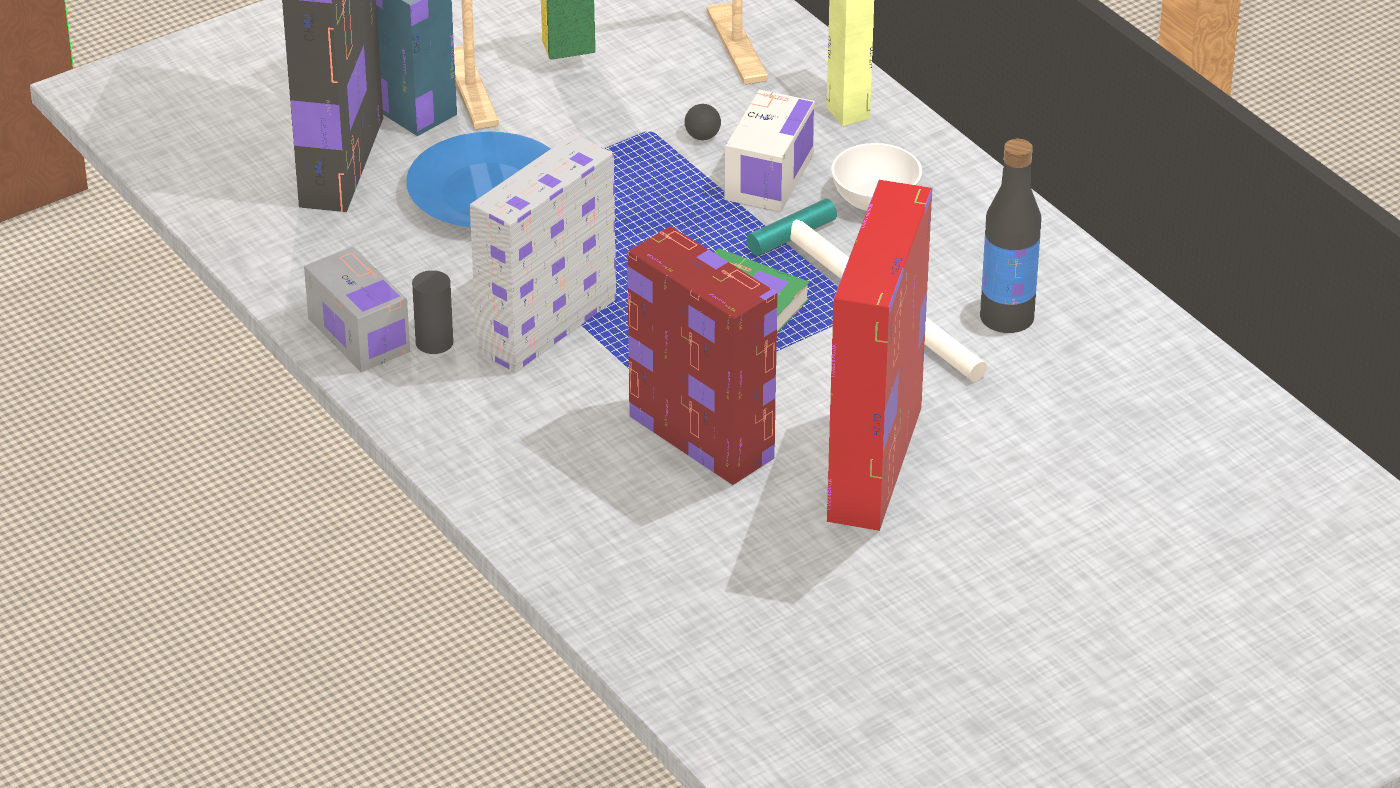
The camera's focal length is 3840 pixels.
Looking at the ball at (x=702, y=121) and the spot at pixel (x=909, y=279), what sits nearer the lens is the spot at pixel (x=909, y=279).
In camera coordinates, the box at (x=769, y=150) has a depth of 4.36 m.
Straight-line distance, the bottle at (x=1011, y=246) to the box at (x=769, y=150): 0.35 m.
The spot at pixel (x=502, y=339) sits 4.16 m from the camera.
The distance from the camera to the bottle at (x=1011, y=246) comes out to 4.15 m.
